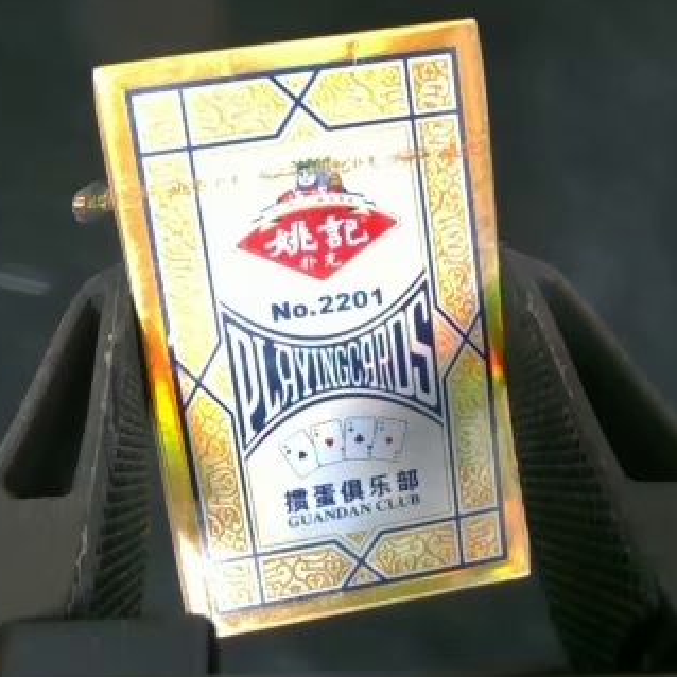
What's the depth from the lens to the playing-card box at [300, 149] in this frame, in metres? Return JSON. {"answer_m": 0.098}
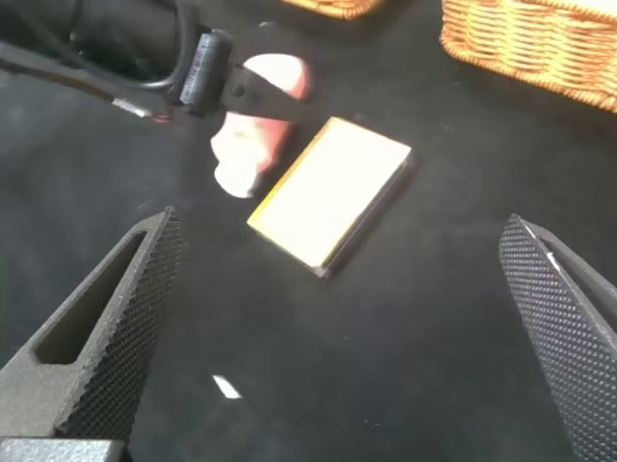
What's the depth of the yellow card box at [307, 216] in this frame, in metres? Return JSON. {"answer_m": 0.281}
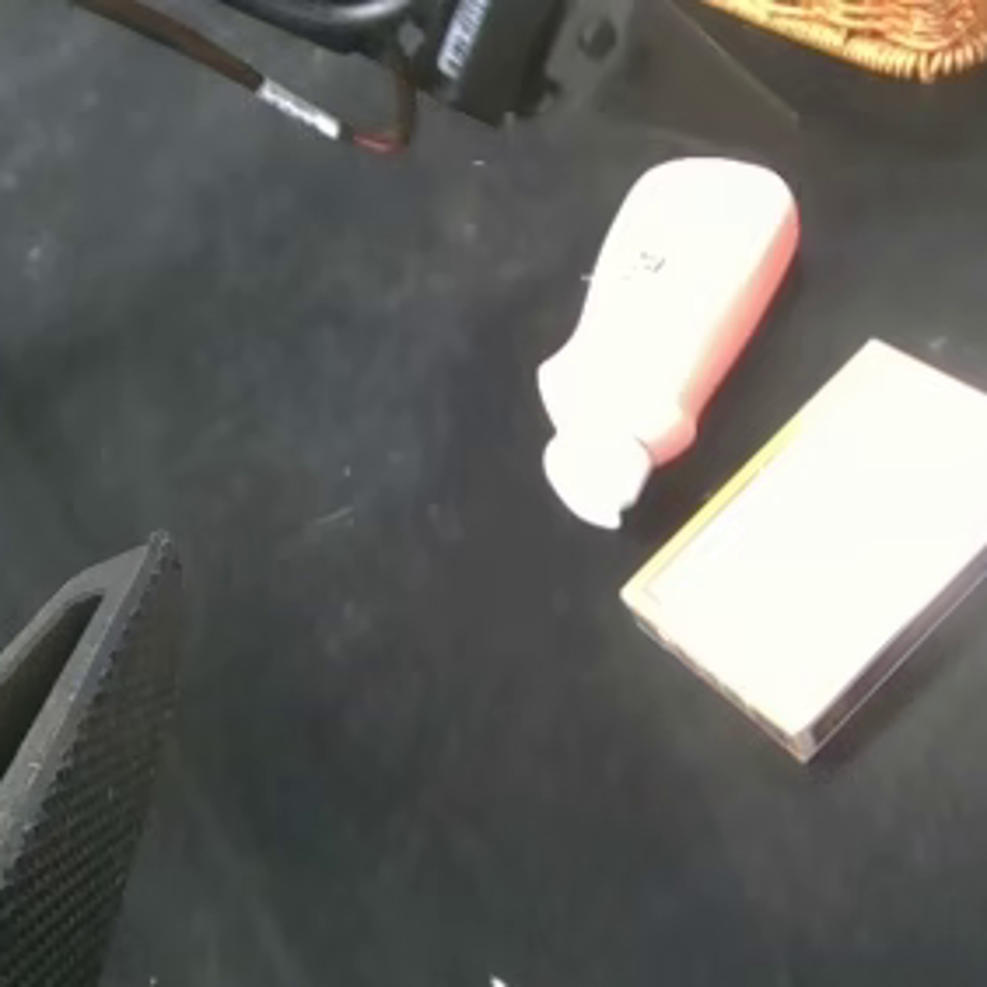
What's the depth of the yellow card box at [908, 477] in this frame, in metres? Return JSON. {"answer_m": 0.274}
